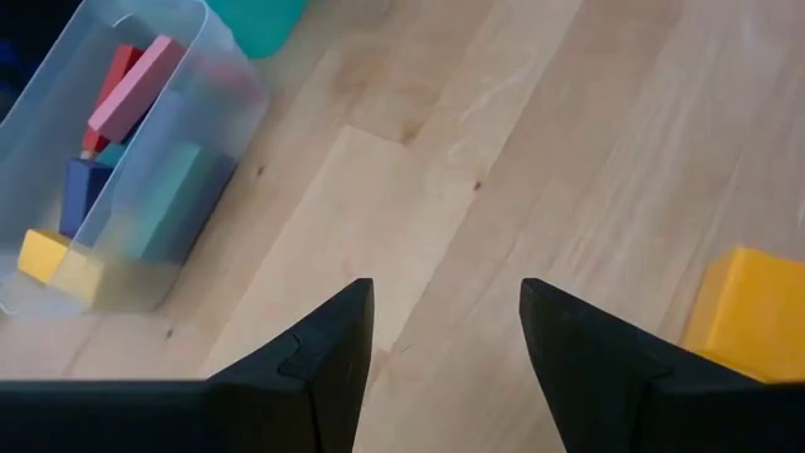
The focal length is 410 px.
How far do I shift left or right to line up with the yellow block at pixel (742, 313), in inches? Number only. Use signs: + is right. +3.8
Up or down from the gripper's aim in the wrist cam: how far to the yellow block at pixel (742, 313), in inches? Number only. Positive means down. +0.5
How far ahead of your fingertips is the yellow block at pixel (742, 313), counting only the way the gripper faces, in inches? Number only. 0.6
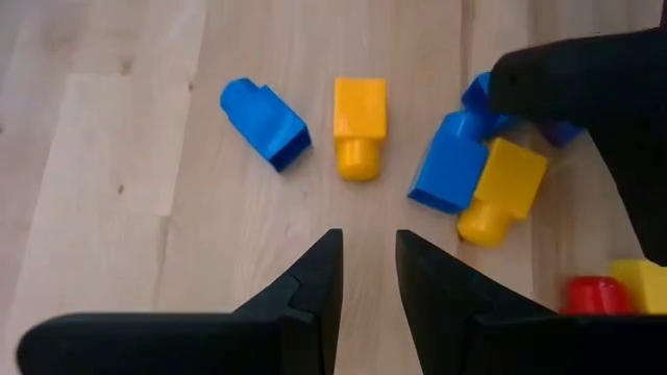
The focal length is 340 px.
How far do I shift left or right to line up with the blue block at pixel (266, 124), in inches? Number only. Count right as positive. -2.0
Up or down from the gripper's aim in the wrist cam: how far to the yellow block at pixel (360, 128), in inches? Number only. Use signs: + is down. -0.9
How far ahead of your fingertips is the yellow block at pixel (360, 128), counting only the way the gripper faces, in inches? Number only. 4.0
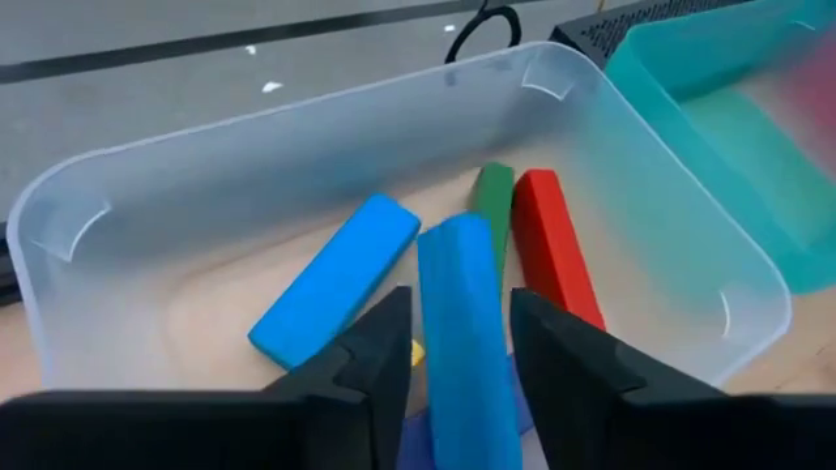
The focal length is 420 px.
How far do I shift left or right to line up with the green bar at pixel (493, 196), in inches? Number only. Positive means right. +0.8
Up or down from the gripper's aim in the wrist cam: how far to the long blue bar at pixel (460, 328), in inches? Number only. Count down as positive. +0.4
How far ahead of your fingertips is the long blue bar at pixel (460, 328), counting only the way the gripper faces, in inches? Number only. 0.3
